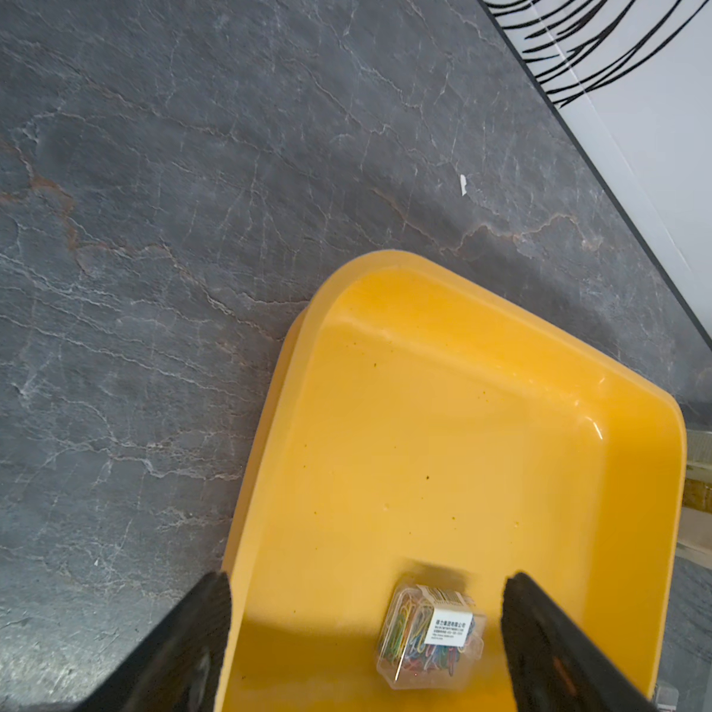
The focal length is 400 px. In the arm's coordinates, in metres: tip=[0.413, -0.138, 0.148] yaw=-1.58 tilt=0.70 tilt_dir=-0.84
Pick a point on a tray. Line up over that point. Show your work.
Tray: at (464, 451)
Where the gripper would land: (274, 497)
Error right in the image ≈ 0.163 m
Error up in the image ≈ -0.015 m (measured parallel to the ground, though from here the point appears above the landing spot)
Image right, in the arm's axes = (cos(yaw), sin(yaw)) = (cos(-1.58), sin(-1.58)) = (-0.009, -1.000)
Image up, in the arm's axes = (-sin(yaw), cos(yaw)) = (1.000, -0.009)
Move = error right * image right + error up * image up = 0.163 * (-0.009, -1.000) + (-0.015) * (1.000, -0.009) = (-0.016, -0.163) m
Target = tip + move = (0.413, -0.138) + (-0.016, -0.163) = (0.397, -0.301) m
Distance to move = sqrt((-0.016)^2 + (-0.163)^2) = 0.164 m
Lined up before the move (within 0.02 m)? 0.164 >= 0.02, so no
